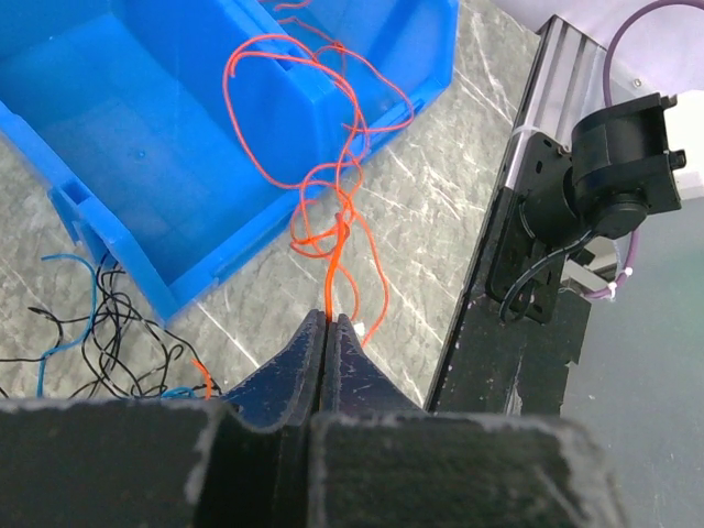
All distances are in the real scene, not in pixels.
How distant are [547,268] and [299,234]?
233 millimetres

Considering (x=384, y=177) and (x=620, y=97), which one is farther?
(x=620, y=97)

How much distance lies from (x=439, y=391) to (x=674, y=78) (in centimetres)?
51.9

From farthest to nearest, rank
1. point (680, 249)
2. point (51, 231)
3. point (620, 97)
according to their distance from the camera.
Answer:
1. point (620, 97)
2. point (680, 249)
3. point (51, 231)

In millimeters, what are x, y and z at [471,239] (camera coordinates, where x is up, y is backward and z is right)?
(23, -438, 110)

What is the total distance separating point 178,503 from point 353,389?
2.25 inches

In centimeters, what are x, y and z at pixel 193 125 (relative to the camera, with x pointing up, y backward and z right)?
(10.8, -37.0, -12.4)

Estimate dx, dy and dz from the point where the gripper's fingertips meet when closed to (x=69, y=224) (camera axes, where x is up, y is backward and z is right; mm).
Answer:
(39, -101, -143)

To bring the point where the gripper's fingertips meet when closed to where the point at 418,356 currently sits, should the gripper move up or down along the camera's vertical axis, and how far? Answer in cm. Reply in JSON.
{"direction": "down", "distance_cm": 5.7}

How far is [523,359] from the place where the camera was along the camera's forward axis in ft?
1.36

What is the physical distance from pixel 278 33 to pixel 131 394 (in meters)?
0.25

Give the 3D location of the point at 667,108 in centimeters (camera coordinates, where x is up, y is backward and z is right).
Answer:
(10.8, -32.6, 21.8)

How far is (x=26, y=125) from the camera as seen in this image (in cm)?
22.3

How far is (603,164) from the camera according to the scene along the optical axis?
341 mm

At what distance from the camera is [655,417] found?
0.45 meters

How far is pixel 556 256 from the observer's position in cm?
39.6

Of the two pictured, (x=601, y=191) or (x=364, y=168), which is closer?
(x=601, y=191)

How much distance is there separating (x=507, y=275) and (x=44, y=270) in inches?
14.28

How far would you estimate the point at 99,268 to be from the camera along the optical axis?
31.9 cm

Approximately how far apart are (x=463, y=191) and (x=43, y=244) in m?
0.34

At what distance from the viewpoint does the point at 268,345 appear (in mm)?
345

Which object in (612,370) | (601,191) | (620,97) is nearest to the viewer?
(601,191)

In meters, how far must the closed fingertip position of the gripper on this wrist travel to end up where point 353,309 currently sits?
0.23

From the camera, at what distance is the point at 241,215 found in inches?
14.33

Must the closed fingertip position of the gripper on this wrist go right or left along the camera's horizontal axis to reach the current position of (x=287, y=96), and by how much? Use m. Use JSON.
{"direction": "left", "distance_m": 0.033}

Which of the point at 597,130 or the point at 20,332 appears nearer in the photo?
the point at 20,332

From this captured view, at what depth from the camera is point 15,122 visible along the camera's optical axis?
0.728 feet
